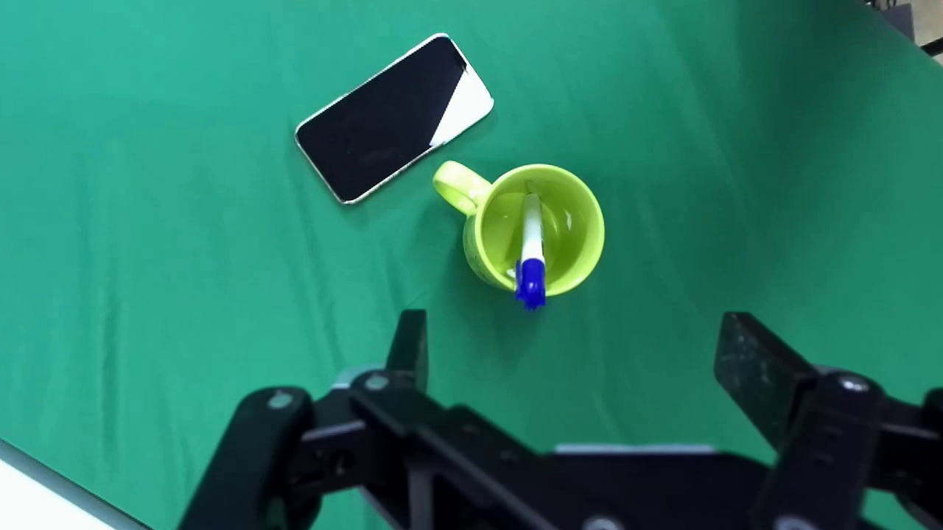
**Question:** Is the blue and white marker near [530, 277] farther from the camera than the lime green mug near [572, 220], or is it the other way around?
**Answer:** lime green mug

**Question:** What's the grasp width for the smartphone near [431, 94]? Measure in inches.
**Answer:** 2.8

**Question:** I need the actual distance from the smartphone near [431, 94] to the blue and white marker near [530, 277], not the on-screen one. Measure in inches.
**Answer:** 7.3

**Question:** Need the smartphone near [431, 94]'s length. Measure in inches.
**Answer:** 5.8

